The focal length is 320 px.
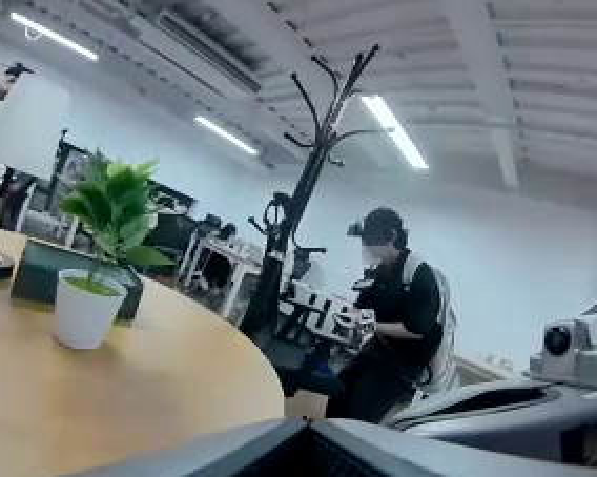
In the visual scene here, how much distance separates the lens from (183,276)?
4.683 metres

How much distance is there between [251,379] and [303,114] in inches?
176.62

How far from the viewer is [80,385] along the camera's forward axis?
33.4 cm

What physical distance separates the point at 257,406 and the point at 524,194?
3.807 meters

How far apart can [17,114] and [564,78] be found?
306.5cm

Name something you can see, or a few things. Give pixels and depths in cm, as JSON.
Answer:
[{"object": "pot", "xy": [87, 309], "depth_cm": 40.2}]

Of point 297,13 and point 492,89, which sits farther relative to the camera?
point 297,13

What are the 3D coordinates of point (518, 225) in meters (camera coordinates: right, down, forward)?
(2.430, -0.170, 3.098)

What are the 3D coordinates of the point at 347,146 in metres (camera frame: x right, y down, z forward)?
(0.769, -1.455, 4.841)

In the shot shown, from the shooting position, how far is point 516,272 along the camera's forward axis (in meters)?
2.984

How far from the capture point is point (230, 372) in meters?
0.587

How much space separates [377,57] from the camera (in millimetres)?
2750

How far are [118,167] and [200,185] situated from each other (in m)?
5.461

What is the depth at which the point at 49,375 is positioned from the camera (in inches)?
12.60

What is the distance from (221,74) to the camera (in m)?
3.468

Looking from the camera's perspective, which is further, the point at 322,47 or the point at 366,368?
the point at 322,47

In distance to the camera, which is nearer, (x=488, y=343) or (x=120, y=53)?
(x=488, y=343)

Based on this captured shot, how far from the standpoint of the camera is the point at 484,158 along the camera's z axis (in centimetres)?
353.5
